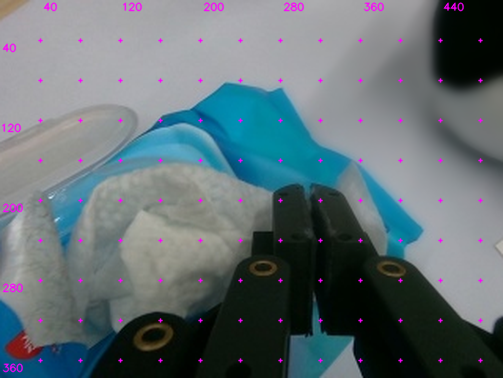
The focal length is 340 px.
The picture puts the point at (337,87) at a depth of 23.5 cm.
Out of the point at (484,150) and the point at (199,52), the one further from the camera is the point at (199,52).
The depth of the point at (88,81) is 24.5 cm.
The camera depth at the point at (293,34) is 25.9 cm.
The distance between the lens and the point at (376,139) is 21.6 cm.
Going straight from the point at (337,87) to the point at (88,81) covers 17.3 cm.
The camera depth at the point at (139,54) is 25.5 cm.
